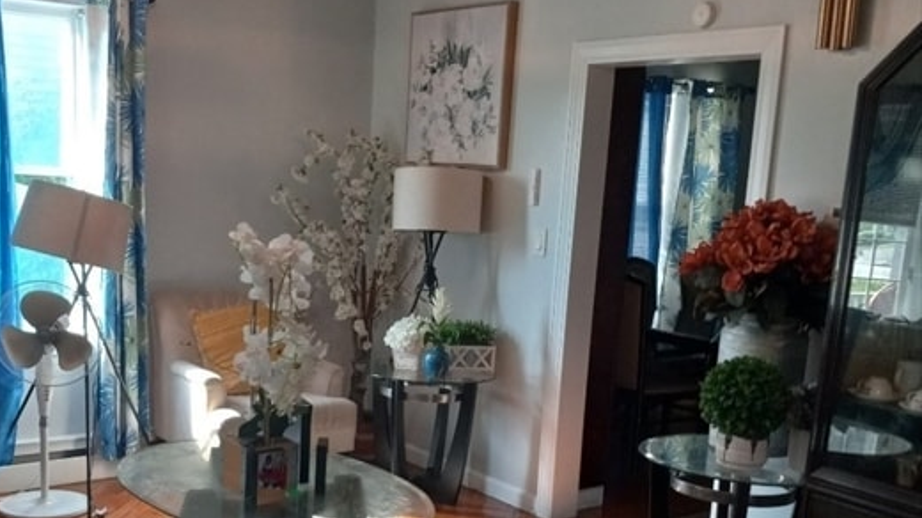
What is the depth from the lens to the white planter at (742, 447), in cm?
322.9
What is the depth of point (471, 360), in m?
4.680
